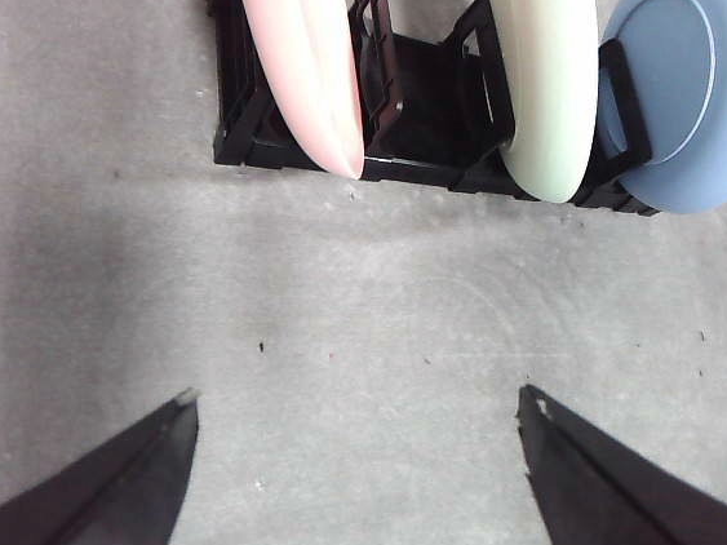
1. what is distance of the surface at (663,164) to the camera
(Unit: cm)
I'd say 41 centimeters.
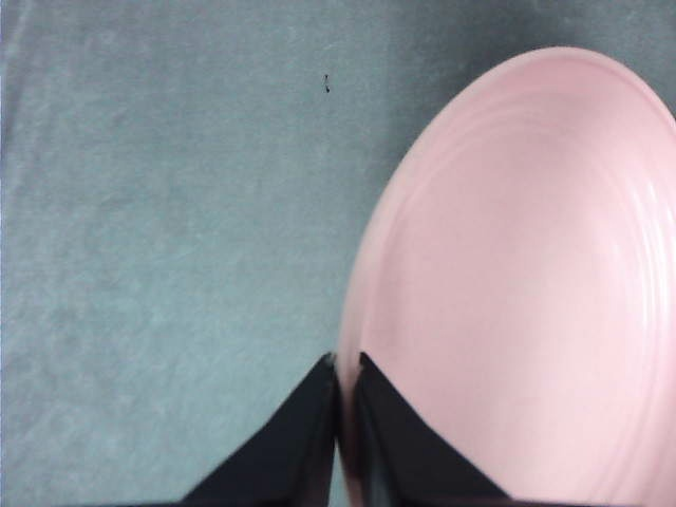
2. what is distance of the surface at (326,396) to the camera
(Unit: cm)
I'd say 10 centimeters.
